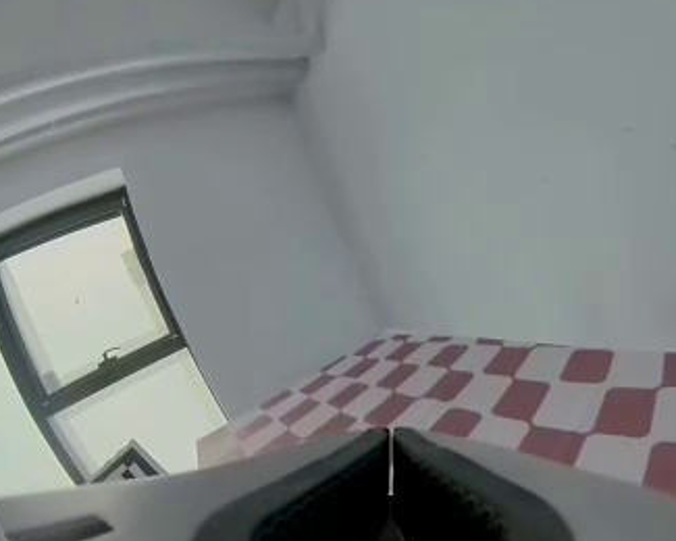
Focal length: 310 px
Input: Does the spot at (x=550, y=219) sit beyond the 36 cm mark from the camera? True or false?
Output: True.
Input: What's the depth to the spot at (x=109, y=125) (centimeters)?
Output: 140.9 cm.
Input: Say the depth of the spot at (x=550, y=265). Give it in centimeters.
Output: 91.0 cm.
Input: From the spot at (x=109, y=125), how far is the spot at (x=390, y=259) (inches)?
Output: 64.5 in.
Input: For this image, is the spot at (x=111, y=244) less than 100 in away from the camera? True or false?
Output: True.
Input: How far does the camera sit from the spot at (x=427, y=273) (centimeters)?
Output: 144.3 cm.
